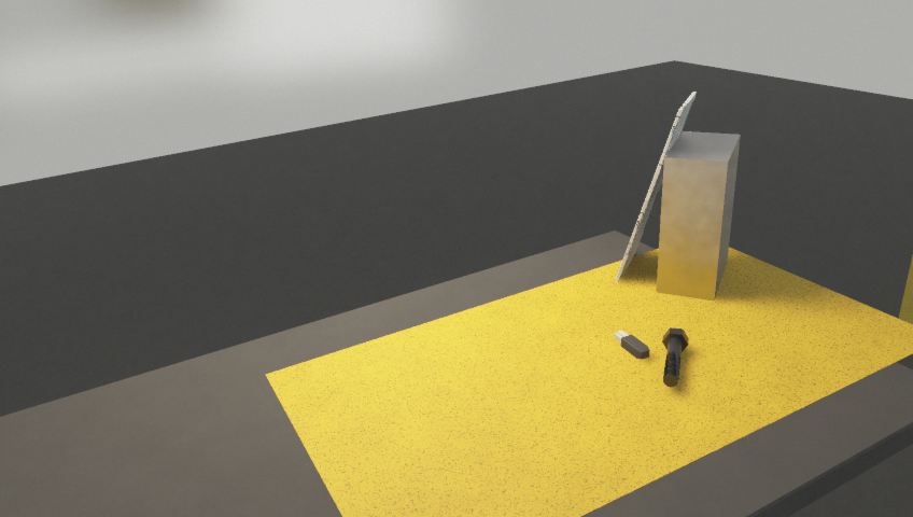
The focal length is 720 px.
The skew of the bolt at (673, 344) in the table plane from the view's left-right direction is 71 deg.
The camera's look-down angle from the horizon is 25 deg.
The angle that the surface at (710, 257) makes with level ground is 90 deg.
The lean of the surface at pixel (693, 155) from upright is 88 deg.
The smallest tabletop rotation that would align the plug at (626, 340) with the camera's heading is 23 deg.
